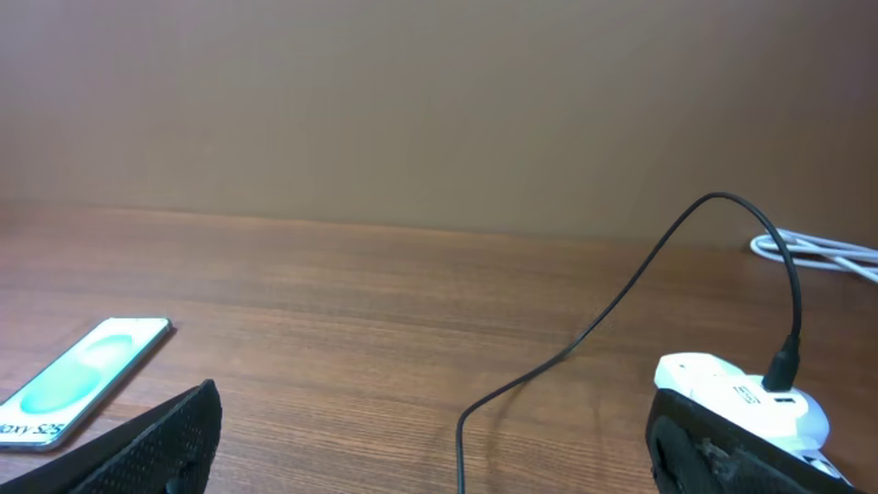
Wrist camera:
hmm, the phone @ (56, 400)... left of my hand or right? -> left
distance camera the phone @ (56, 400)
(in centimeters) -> 33.0 cm
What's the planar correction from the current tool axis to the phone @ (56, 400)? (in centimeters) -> left by 28.4 cm, then down by 17.1 cm
